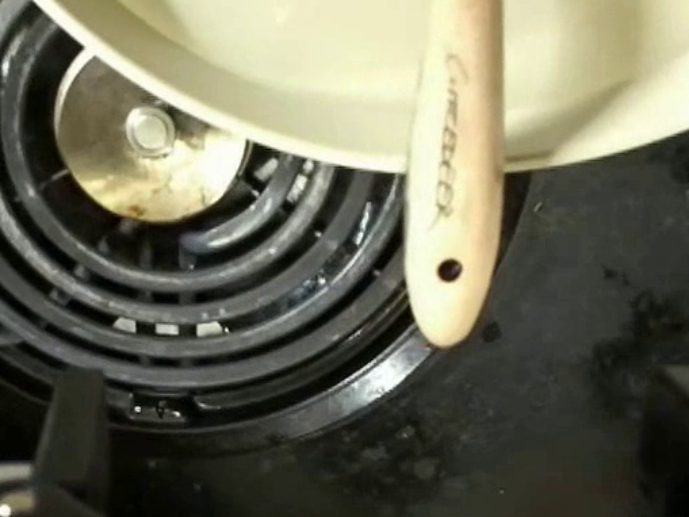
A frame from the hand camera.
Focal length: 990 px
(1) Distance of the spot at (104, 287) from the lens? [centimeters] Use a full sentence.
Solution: The distance from the camera to the spot at (104, 287) comes out to 32.1 cm.
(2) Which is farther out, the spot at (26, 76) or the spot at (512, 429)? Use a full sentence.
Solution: In this photo, of the spot at (26, 76) and the spot at (512, 429), the more distant one is the spot at (512, 429).
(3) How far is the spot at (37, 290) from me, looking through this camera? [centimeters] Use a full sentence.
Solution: The spot at (37, 290) lies at roughly 31.9 cm from the camera.
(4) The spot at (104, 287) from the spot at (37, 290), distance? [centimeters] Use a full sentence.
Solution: Going straight from the spot at (104, 287) to the spot at (37, 290) covers 2.3 cm.
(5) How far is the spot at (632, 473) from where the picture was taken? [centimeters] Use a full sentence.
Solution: The camera depth at the spot at (632, 473) is 36.5 cm.
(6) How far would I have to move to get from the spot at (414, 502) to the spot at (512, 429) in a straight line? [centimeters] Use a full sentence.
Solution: Measured point to point, the spot at (414, 502) and the spot at (512, 429) are 4.4 cm apart.
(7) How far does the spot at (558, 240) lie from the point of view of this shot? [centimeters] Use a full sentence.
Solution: In this image, the depth of the spot at (558, 240) is roughly 33.7 cm.
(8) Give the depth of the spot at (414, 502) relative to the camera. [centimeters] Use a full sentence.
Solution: The distance between the lens and the spot at (414, 502) is 36.4 cm.
